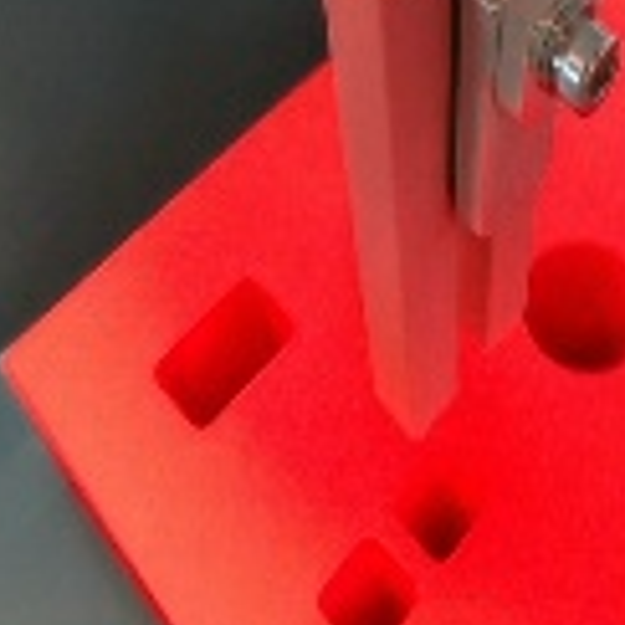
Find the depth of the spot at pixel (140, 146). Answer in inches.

~12.6 in.

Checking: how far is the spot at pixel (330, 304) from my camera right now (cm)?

~23.1 cm.

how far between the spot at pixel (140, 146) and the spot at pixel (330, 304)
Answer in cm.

~12.4 cm.

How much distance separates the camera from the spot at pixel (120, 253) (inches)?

~10.0 in.

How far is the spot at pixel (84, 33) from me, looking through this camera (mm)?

~295 mm.

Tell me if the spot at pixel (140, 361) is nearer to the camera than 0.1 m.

No.

